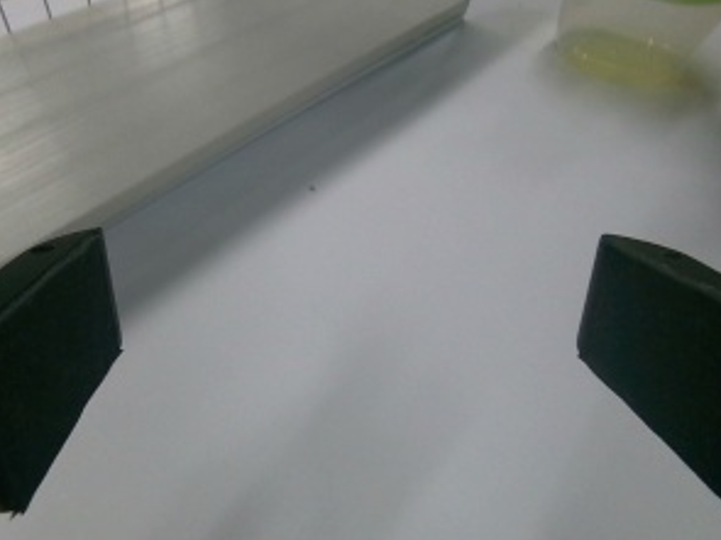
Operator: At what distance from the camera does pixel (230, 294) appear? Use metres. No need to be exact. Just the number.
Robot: 0.20
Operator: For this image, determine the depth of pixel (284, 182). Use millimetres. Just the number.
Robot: 243
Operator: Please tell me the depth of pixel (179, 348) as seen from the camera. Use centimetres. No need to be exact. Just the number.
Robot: 18
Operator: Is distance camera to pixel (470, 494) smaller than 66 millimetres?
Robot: No.
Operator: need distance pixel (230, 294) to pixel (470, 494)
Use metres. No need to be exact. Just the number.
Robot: 0.11
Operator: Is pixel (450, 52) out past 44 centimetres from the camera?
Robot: No.
